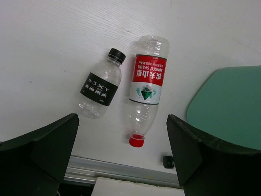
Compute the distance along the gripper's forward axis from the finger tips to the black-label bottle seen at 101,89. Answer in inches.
4.4 inches.
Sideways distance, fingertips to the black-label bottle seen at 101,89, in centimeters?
4.1 centimeters to the left.
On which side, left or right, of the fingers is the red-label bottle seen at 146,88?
Right.
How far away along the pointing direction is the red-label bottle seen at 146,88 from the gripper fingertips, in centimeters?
12.7 centimeters.
